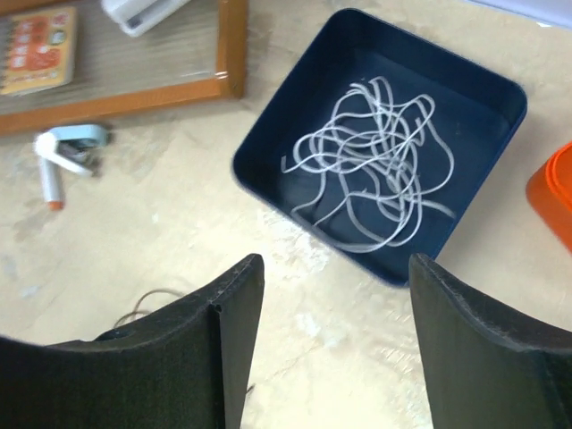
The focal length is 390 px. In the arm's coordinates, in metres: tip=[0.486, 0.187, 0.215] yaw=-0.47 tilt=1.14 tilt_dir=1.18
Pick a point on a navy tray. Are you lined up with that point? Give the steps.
Navy tray: at (482, 107)
Spot straight below the gripper: (379, 291)
Gap right in the image ≈ 0.099 m
Gap up in the image ≈ 0.161 m
Image right, in the arm's axes = (cos(yaw), sin(yaw)) = (cos(-0.47), sin(-0.47)) = (0.892, -0.453)
Image up, in the arm's axes = (-sin(yaw), cos(yaw)) = (0.453, 0.892)
Move = gap right * image right + gap up * image up = 0.099 * (0.892, -0.453) + 0.161 * (0.453, 0.892) = (0.161, 0.099) m
New position = tip + move = (0.486, 0.187) + (0.161, 0.099) = (0.647, 0.286) m
Length of the move = sqrt(0.161^2 + 0.099^2) = 0.189 m
Lined up (within 0.02 m)? 0.189 >= 0.02, so no
